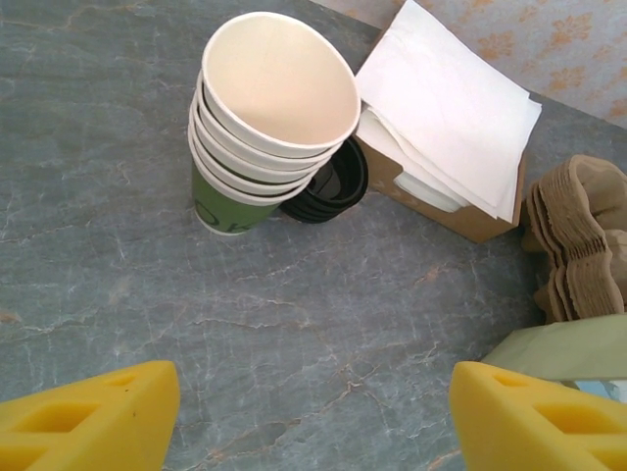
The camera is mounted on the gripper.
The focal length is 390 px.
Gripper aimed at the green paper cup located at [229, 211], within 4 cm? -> no
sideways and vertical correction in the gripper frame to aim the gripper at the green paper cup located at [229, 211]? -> It's 6.1 cm to the left and 3.3 cm down in the gripper's frame.
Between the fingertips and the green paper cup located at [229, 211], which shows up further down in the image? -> The fingertips are further down in the image.
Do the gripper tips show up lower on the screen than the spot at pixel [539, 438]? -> No.
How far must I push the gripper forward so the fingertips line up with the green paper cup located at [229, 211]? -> Around 18.8 cm to go.
